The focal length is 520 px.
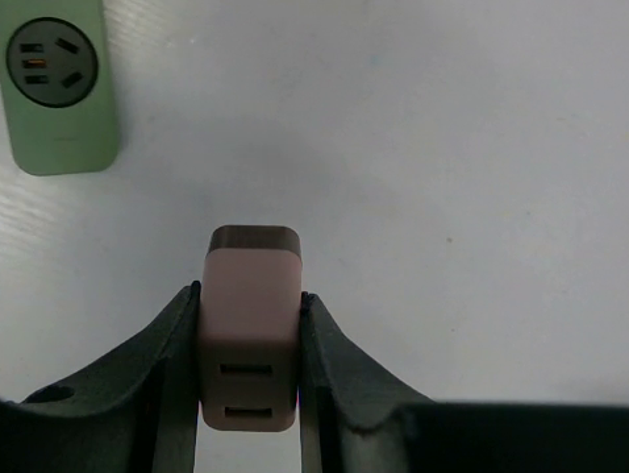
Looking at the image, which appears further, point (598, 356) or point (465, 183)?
point (598, 356)

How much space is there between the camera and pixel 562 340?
1.404 feet

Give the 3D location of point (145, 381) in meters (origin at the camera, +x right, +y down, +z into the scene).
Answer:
(-0.027, 0.023, 0.080)

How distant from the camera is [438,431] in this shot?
0.034 meters

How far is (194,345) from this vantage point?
11.5 centimetres

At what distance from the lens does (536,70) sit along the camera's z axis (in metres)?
0.342

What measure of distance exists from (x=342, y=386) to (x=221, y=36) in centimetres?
22.9

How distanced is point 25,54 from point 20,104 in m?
0.021

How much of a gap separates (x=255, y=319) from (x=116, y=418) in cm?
6.6

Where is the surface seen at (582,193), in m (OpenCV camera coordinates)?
(0.194, -0.032, 0.388)

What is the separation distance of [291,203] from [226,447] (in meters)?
0.170

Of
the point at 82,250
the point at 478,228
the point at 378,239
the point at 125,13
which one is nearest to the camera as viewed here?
the point at 125,13

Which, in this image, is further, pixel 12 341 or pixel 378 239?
pixel 378 239

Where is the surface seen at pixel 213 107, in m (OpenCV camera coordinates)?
(-0.054, -0.069, 0.273)

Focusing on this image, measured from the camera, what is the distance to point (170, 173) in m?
0.275

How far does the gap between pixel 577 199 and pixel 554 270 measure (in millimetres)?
55

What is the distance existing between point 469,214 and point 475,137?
5.1 cm

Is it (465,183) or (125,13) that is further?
(465,183)

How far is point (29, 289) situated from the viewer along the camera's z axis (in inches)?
10.40

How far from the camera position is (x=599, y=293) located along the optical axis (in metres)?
0.427

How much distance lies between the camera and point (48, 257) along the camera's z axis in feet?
0.863

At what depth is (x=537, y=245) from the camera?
0.387m

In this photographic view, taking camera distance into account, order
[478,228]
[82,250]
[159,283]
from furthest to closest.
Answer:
[478,228] → [159,283] → [82,250]
